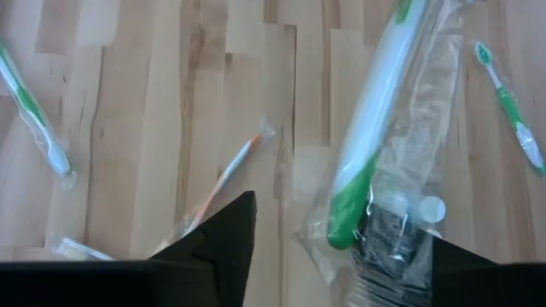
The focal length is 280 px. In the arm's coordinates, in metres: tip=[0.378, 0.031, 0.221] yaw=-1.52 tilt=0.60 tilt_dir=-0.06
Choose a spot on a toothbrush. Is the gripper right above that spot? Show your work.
Toothbrush: pixel (484, 55)
Going straight down, the gripper lands at: (272, 218)
Gap right in the image ≈ 0.279 m
Gap up in the image ≈ 0.206 m
Image right, in the arm's axes = (cos(yaw), sin(yaw)) = (cos(-1.52), sin(-1.52)) = (0.051, -0.999)
Image up, in the arm's axes = (-sin(yaw), cos(yaw)) = (0.999, 0.051)
Move = gap right × image right + gap up × image up = 0.279 × (0.051, -0.999) + 0.206 × (0.999, 0.051) = (0.220, -0.268) m
Goal = tip + move = (0.378, 0.031) + (0.220, -0.268) = (0.598, -0.237) m
Length of the move = √(0.220² + (-0.268)²) = 0.347 m
Lined up (within 0.02 m)? 0.347 ≥ 0.02, so no
